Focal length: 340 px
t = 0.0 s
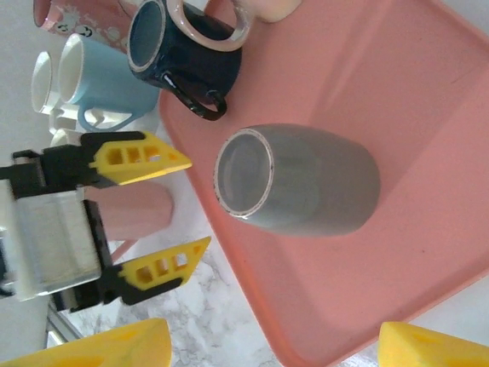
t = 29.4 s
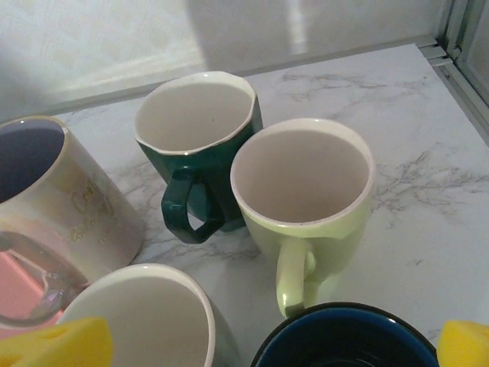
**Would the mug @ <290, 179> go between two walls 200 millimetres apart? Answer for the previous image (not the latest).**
yep

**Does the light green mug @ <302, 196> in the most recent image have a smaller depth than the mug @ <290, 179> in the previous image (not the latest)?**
nope

